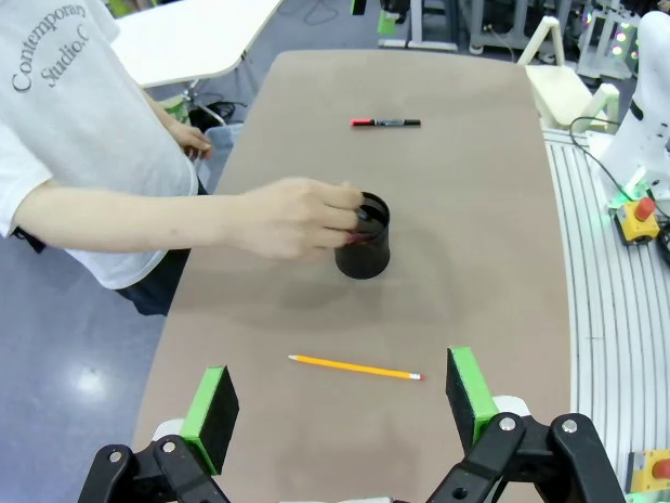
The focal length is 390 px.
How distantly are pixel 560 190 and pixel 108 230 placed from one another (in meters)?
0.846

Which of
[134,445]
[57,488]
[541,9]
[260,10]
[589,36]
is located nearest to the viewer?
[134,445]

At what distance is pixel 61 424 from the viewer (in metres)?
1.416

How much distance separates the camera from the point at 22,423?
4.669ft

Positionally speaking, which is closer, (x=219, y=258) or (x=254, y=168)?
(x=219, y=258)

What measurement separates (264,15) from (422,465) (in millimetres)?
1203

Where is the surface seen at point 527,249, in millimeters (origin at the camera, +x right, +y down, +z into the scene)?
(298, -3, 559)

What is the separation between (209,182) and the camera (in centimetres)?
194.2

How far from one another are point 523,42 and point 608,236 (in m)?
2.081

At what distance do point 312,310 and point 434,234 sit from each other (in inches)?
8.63

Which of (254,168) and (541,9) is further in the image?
(541,9)

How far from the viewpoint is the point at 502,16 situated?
83.63 inches

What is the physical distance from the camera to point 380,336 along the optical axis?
52.4cm

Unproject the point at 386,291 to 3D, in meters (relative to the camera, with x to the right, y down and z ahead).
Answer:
(0.074, 0.056, 0.556)

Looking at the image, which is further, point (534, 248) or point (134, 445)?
point (534, 248)

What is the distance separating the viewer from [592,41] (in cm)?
212.7

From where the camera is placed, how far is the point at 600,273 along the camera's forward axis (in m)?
0.655

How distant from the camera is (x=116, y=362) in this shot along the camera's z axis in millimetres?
1548

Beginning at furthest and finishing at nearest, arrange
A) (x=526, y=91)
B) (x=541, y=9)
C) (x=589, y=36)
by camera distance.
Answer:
(x=541, y=9), (x=589, y=36), (x=526, y=91)

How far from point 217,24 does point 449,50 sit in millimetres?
1863

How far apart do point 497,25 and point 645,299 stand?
7.434 ft

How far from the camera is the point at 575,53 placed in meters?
2.275

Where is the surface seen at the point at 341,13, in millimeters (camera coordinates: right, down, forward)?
(54, -1931, 2793)
